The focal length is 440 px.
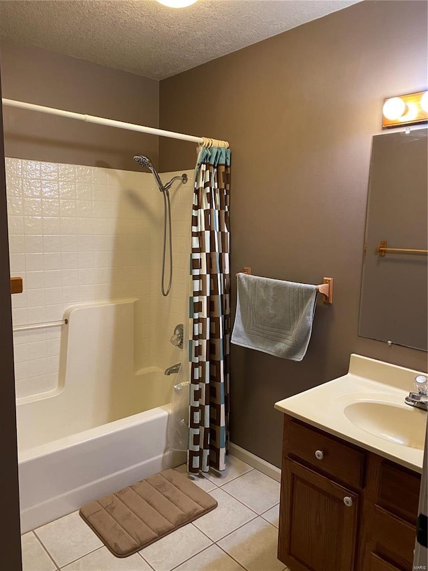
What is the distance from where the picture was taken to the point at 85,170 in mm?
2807

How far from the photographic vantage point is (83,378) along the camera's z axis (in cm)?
287

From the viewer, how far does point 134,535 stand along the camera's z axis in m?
2.07

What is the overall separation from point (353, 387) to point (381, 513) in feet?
1.86

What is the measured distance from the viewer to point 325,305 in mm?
2188

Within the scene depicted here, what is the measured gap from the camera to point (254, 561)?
1.95 meters

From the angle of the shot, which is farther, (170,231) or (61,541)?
(170,231)

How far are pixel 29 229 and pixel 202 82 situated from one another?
4.57ft

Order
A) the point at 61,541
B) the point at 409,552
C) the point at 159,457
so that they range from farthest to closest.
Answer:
the point at 159,457 > the point at 61,541 > the point at 409,552

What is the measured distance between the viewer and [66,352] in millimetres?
2783

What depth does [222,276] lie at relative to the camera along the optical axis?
8.55 feet

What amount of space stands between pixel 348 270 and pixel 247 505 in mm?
1333

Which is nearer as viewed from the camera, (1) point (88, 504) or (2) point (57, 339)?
(1) point (88, 504)

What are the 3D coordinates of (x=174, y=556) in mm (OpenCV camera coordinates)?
(-175, 1213, 1970)

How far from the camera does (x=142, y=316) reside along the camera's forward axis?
10.5 feet

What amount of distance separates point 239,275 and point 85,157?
4.19 ft

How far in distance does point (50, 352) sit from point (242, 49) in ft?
7.00

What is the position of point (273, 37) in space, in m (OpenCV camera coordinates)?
(0.31, -1.30, 2.31)

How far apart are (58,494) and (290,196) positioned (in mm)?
1911

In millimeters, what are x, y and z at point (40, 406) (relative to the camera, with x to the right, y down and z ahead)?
(-1065, 743, 2699)

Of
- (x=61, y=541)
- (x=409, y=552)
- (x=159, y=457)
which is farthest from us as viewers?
(x=159, y=457)

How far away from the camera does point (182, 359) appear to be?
8.83 ft

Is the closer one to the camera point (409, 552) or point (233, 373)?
point (409, 552)
